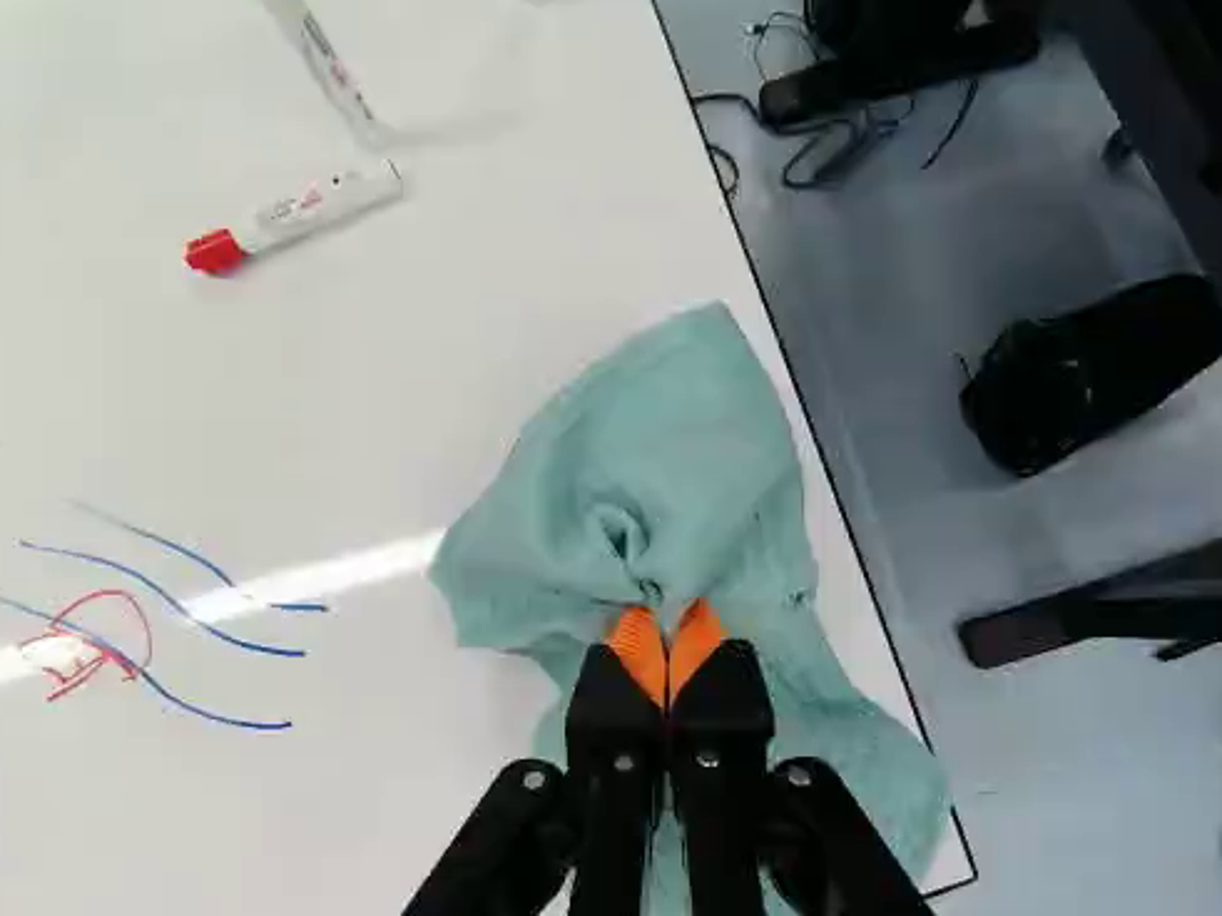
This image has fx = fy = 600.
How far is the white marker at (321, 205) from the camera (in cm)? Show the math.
Physical size ≈ 12.1 cm
Endpoints: (190, 263), (398, 172)
Size in the image = √((398 − 190)² + (263 − 172)²) = 227 px
Depth = focal length × physical size / size in the image = 600 × 12.1 / 227 = 32.0 cm
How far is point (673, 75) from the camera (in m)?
0.34
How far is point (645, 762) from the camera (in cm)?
12.6
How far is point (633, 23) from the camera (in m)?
0.35
